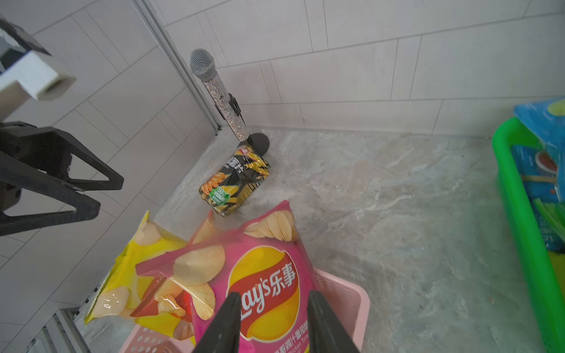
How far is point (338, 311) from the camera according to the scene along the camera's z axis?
0.329m

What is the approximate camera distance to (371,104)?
19.12 inches

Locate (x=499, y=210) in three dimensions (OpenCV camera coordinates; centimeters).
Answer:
(38.0, 3.8, 33.4)

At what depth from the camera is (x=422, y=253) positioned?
33.8cm

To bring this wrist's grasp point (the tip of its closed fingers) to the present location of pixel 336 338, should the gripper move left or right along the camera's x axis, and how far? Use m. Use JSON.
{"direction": "right", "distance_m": 0.019}

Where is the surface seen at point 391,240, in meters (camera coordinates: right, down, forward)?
(0.216, 0.095, 0.365)

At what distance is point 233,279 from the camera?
0.219 m

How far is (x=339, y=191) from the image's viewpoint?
1.518ft

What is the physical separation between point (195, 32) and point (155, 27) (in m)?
0.132

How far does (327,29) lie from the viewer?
412 millimetres

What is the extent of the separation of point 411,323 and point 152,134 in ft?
2.544

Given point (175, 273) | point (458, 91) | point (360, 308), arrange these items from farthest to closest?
point (458, 91) > point (360, 308) > point (175, 273)

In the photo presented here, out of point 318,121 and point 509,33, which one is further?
point 318,121

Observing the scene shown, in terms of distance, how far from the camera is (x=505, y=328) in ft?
0.849

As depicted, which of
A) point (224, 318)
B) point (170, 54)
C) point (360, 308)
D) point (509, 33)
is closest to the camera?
point (224, 318)

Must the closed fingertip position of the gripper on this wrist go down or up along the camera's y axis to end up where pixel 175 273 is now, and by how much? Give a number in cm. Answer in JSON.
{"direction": "down", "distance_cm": 3.7}

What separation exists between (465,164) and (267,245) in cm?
43.4

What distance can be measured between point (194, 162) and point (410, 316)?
0.762 metres

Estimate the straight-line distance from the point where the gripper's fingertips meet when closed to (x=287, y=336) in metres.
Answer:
0.166

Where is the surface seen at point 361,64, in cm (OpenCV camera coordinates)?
(19.0, -24.6, 43.2)

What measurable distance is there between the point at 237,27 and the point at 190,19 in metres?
0.150

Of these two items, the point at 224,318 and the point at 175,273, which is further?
the point at 175,273

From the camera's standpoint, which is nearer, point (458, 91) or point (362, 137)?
point (458, 91)

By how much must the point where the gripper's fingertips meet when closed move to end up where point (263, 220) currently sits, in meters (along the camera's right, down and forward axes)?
(-0.015, -0.006, 0.173)

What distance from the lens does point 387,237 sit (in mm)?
372

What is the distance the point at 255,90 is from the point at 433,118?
18.63 inches

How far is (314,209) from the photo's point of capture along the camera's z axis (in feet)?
1.514
